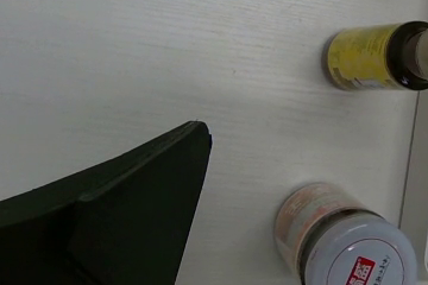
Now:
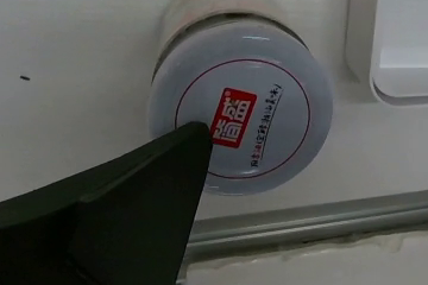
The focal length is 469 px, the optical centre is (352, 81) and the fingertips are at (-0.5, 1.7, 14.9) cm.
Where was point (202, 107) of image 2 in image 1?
[343, 270]
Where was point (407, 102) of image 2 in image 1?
out of view
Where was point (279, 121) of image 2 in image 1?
[386, 281]
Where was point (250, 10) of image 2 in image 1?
[360, 206]
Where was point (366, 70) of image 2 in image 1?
[422, 253]
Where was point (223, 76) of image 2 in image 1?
[356, 249]
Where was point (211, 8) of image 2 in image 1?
[337, 205]
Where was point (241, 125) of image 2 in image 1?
[364, 282]
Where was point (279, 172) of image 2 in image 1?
out of view
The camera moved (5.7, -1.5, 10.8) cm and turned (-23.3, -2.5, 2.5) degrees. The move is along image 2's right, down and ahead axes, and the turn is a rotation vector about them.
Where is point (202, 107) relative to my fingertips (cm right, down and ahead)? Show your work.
In image 1: (343, 270)
Lens distortion: small
With the camera's turn undone = (343, 270) rotated by (23.3, 2.5, -2.5) degrees = (367, 70)
Parallax in x = 367 - 202 = 165 px
Pixels from centre = 367 - 352 = 15 px
Depth = (focal length · move right - pixels from centre · move ahead) / parallax = (469 · 5.7 - 15 · 10.8) / 165 = (2673.3 - 162) / 165 = 2511.3 / 165 = 15.2 cm
Right of the camera = (x - centre x) · depth / focal length = (202 - 352) · 15.2 / 469 = -4.9 cm
Down from the camera = (y - centre y) · depth / focal length = (107 - 81) · 15.2 / 469 = 0.8 cm
Offset = (right, down, depth) - fingertips = (-4.9, 0.8, 15.2) - (-0.5, 1.7, 14.9) = (-4.4, -0.9, 0.3) cm
Between the fingers? maybe
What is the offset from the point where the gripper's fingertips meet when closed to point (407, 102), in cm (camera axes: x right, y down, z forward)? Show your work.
In image 1: out of view, so can't triangulate
Estimated depth ≈ 24.6 cm
Right of the camera = (x - centre x) · depth / focal length = (407 - 352) · 24.6 / 469 = 2.9 cm
Down from the camera = (y - centre y) · depth / focal length = (102 - 81) · 24.6 / 469 = 1.1 cm
Offset = (right, down, depth) - fingertips = (2.9, 1.1, 24.6) - (-0.5, 1.7, 14.9) = (3.4, -0.6, 9.7) cm
Between the fingers? no
